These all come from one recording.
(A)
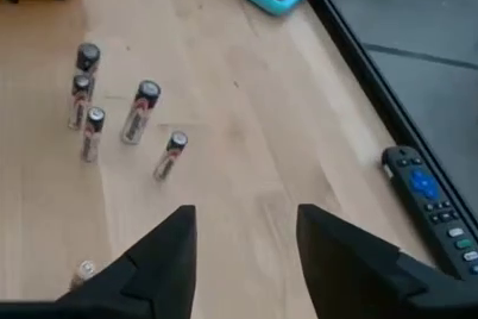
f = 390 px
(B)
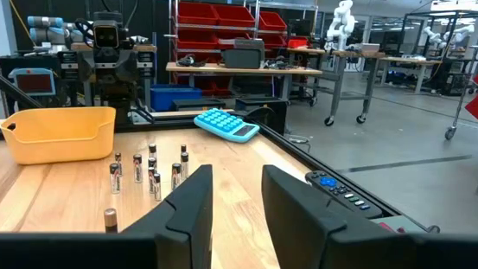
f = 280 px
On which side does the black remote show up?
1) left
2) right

2

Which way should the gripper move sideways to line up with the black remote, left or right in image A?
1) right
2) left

1

